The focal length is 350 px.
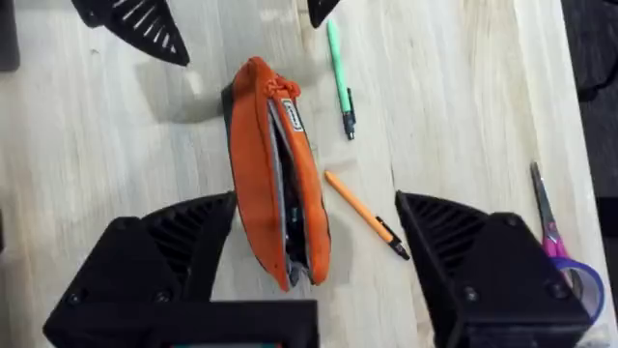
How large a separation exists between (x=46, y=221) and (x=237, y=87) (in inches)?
8.92

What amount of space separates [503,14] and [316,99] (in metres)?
0.307

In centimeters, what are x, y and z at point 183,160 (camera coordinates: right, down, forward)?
(-13.8, -0.9, 37.8)

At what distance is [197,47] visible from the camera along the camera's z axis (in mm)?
389

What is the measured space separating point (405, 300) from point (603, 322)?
31.6cm

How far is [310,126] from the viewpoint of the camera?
415mm

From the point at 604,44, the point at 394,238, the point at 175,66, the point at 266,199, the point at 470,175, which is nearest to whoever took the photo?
the point at 266,199

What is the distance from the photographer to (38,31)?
0.352 metres

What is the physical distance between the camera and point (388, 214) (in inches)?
17.01

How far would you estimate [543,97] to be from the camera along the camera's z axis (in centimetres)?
50.4

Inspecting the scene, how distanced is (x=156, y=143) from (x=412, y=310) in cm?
35.4

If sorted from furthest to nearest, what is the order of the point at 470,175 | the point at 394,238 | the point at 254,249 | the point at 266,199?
the point at 470,175 → the point at 394,238 → the point at 254,249 → the point at 266,199

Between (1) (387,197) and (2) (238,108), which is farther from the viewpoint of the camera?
(1) (387,197)

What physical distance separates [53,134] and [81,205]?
0.246 ft

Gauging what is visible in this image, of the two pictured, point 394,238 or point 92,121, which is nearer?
point 92,121

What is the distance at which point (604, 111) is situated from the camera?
162.1cm

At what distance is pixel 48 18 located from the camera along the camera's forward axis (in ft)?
1.165

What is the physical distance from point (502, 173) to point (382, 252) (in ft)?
0.666

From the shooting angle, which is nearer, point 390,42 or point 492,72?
point 390,42

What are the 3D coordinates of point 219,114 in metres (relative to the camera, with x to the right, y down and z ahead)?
(-0.103, -0.060, 0.390)

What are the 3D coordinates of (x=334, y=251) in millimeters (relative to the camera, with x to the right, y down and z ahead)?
(25, 97, 412)

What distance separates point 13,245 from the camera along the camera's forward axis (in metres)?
0.335

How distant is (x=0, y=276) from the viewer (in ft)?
1.087
